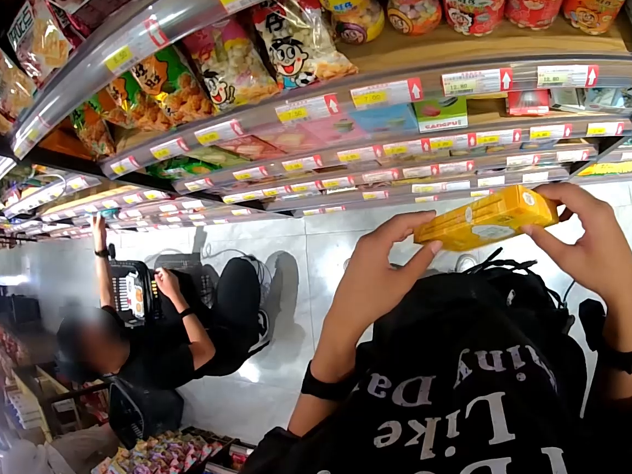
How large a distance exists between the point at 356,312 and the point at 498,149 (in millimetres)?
622

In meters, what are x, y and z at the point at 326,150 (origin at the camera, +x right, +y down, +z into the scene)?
(0.019, -0.178, 0.684)

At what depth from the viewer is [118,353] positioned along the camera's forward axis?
1.081 m

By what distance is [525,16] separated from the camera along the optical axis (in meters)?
0.289

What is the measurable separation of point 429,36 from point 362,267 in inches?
12.18

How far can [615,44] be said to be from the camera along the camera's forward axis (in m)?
0.260

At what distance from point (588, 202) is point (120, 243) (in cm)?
276.3

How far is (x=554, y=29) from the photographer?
0.297 meters

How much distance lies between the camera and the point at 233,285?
136.1 centimetres

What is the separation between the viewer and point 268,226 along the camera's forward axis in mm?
1795

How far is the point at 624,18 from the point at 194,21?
21.92 inches

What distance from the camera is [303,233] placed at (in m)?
1.663

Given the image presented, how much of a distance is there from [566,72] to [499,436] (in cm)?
43.1

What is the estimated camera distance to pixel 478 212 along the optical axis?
0.309 meters

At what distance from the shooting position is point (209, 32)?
394mm

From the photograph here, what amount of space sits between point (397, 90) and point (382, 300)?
26.9 centimetres

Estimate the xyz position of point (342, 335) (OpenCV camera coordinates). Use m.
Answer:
(0.026, 0.106, 0.350)

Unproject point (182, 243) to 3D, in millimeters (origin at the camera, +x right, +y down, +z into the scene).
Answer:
(-832, 50, 1976)
